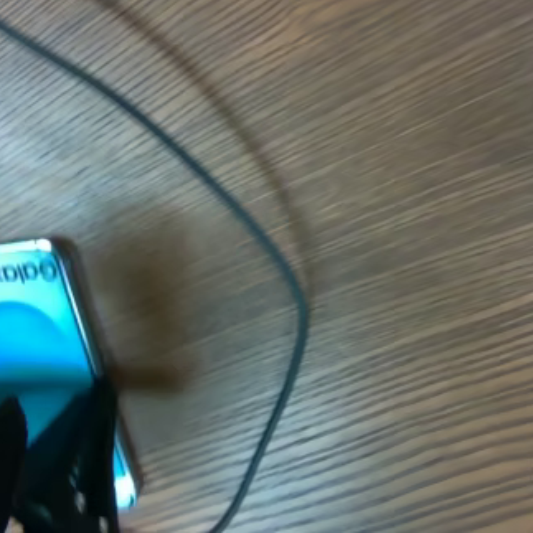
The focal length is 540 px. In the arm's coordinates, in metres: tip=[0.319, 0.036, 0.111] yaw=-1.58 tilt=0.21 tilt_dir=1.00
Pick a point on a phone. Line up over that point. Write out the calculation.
Phone: pixel (9, 291)
Going straight down, the gripper lands at: (340, 227)
Offset right in the picture ≈ -0.149 m
Offset up in the picture ≈ -0.038 m
Picture right, in the arm's axes = (cos(yaw), sin(yaw)) = (cos(-1.58), sin(-1.58)) = (-0.009, -1.000)
Picture up, in the arm's axes = (-sin(yaw), cos(yaw)) = (1.000, -0.009)
Move = offset right × picture right + offset up × picture up = -0.149 × (-0.009, -1.000) + (-0.038) × (1.000, -0.009) = (-0.037, 0.149) m
Goal = tip + move = (0.319, 0.036) + (-0.037, 0.149) = (0.282, 0.185) m
Length of the move = √((-0.037)² + 0.149²) = 0.154 m
Lined up to begin with (within 0.02 m)? 0.154 ≥ 0.02, so no
